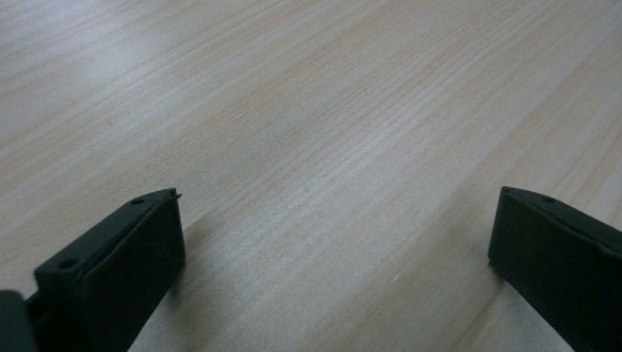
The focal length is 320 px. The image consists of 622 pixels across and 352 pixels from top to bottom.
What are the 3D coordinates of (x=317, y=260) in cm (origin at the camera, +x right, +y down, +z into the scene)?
(0.2, 2.6, 9.8)

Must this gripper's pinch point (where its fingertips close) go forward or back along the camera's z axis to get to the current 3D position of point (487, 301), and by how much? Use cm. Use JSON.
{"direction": "back", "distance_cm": 2.1}

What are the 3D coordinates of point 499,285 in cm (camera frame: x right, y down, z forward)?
(5.6, 3.3, 9.5)

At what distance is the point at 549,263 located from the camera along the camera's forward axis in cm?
6.8

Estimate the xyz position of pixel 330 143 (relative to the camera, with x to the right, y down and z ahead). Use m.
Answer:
(0.007, -0.012, 0.118)

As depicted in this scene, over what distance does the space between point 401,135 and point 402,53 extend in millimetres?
44

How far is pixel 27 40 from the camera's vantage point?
142mm

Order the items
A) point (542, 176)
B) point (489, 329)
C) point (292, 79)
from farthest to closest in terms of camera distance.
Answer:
point (292, 79), point (542, 176), point (489, 329)

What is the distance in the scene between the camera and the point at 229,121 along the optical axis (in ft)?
0.400

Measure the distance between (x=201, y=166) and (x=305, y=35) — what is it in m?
0.077

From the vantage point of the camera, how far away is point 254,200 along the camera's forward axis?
4.21 inches

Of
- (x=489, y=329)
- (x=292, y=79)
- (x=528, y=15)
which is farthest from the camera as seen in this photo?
(x=528, y=15)

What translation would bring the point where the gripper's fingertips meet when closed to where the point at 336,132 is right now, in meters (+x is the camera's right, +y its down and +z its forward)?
(0.000, -0.024, 0.006)

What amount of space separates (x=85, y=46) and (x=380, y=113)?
13.3cm

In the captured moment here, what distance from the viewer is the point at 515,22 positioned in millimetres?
150

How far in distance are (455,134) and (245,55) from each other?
0.093 metres

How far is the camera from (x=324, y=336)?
88mm

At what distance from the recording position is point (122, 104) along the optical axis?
125 millimetres

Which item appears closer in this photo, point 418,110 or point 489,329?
point 489,329

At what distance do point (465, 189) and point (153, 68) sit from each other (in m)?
0.133

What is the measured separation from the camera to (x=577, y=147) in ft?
0.385

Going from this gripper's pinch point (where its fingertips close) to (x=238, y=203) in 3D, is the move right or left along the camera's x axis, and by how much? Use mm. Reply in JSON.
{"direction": "left", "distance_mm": 34}

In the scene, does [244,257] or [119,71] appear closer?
[244,257]

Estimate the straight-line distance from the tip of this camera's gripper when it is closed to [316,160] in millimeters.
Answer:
15

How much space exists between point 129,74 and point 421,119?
0.121 metres

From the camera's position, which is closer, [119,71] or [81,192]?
[81,192]

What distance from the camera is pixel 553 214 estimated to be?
67mm
